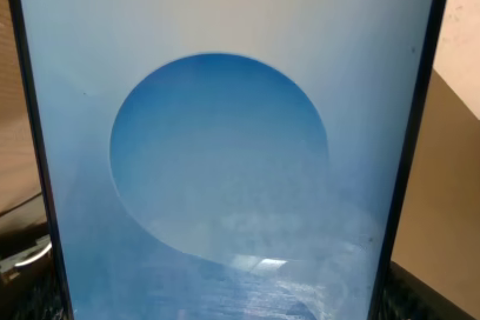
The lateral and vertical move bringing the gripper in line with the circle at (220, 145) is 0.0 cm to the right and 3.9 cm up.
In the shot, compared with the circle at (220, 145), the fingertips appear lower.
